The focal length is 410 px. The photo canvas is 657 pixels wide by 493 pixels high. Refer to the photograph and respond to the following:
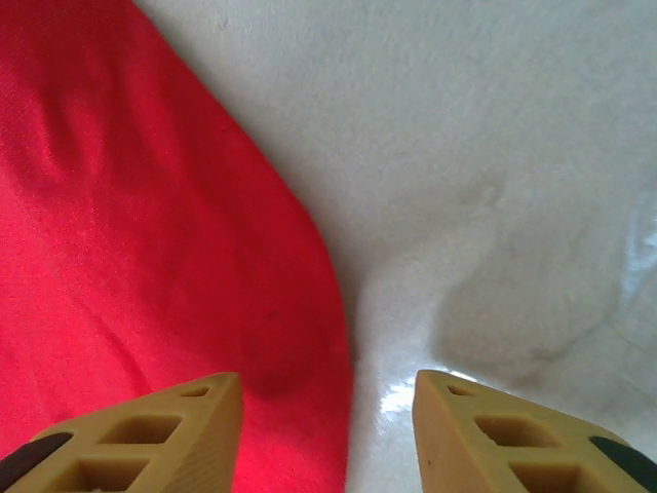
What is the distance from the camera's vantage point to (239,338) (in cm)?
11.6

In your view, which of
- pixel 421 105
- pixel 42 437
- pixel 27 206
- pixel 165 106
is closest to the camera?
pixel 42 437

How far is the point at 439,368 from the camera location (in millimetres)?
101

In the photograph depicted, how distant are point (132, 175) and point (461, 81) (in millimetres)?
88

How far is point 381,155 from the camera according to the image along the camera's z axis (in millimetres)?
91

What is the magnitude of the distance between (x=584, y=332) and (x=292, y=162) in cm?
7.6

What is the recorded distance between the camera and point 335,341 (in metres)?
0.108

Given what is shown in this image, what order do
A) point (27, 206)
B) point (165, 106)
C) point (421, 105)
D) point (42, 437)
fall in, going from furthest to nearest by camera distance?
point (27, 206)
point (165, 106)
point (421, 105)
point (42, 437)

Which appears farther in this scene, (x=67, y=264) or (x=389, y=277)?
(x=67, y=264)

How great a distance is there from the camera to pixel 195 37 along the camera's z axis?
0.103m

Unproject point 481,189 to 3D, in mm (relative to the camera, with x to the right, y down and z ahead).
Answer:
(32, -11, 84)

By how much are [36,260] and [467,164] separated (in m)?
0.148

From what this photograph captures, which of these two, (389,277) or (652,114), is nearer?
(652,114)

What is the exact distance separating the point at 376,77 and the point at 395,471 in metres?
0.108

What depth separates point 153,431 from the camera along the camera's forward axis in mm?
74

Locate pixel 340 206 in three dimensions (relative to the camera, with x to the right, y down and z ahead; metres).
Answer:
(0.003, -0.009, 0.100)

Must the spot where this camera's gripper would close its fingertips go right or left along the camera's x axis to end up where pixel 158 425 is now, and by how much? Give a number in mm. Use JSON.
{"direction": "left", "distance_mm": 31}

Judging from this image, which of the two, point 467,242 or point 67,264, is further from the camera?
point 67,264

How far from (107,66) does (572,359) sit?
0.138m

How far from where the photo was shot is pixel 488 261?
3.46 inches

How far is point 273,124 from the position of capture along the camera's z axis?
101 mm

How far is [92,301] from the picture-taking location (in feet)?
0.428

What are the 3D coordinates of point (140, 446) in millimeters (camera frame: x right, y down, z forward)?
(-28, 31, 61)

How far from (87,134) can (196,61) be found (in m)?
0.038

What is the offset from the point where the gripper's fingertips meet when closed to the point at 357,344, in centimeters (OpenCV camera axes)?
(0.8, -0.7, 1.6)

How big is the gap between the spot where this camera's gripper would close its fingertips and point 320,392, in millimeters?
20

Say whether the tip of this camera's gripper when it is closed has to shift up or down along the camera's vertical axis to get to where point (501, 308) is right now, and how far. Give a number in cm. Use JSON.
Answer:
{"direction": "up", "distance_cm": 1.9}
